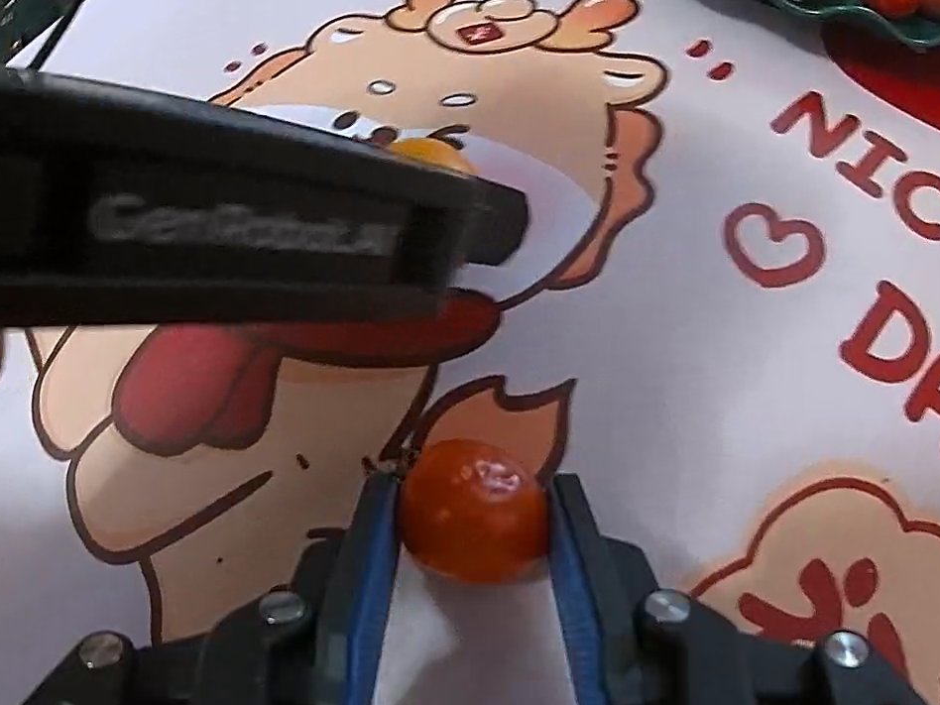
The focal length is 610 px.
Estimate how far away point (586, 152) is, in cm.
17.9
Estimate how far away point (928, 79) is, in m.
0.177
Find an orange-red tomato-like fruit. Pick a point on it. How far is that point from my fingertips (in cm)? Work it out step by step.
Where the fingertips would meet: at (476, 500), depth ≈ 12.9 cm
Orange-red tomato-like fruit: at (471, 512), depth ≈ 10.9 cm
Ahead = object depth - fingertip depth = 10.9 - 12.9 = -2.0 cm
Right of the fingertips ≈ -0.1 cm
Down from the fingertips ≈ -0.3 cm
Total distance = sqrt(ahead^2 + right^2 + down^2) = sqrt((-2.0)^2 + (-0.1)^2 + (-0.3)^2) = 2.0 cm
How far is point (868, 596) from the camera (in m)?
0.107
